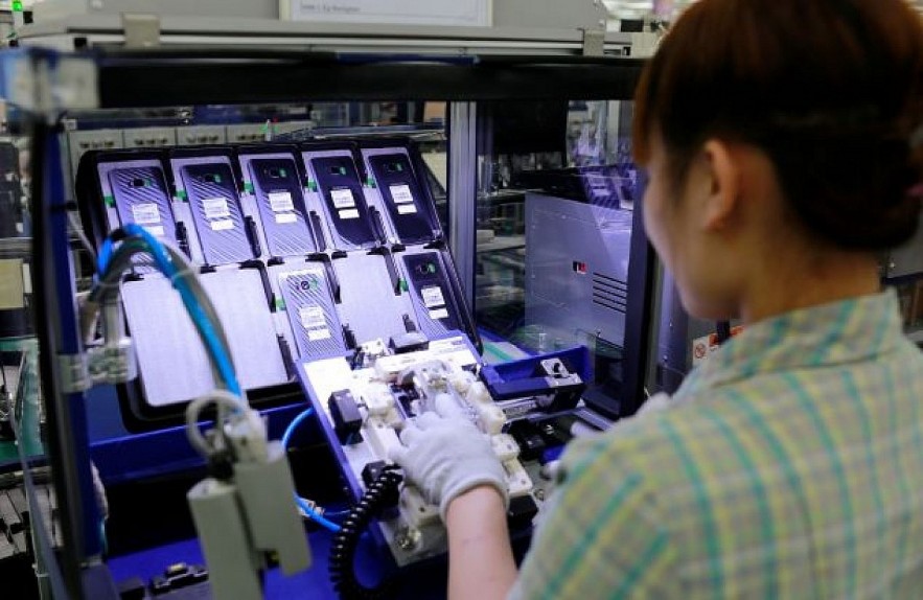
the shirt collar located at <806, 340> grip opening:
0.06 m
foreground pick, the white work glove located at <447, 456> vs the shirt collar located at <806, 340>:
The shirt collar
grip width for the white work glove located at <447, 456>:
0.11 m
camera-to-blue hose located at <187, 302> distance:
1.37 m
